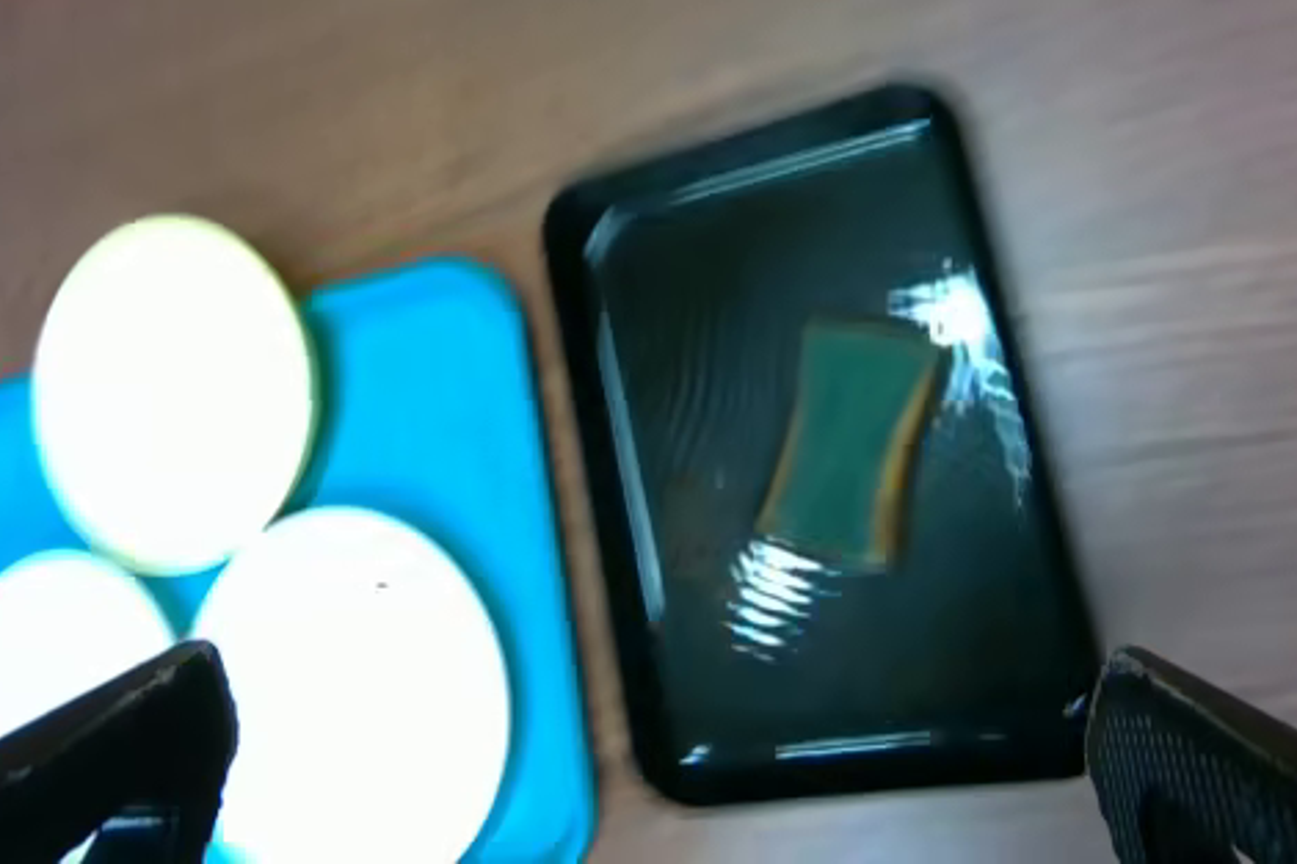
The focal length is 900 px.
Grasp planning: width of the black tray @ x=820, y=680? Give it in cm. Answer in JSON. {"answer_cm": 19}
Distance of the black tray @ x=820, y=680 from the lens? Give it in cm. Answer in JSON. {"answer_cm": 38}
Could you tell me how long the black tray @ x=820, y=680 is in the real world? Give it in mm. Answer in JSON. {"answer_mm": 283}
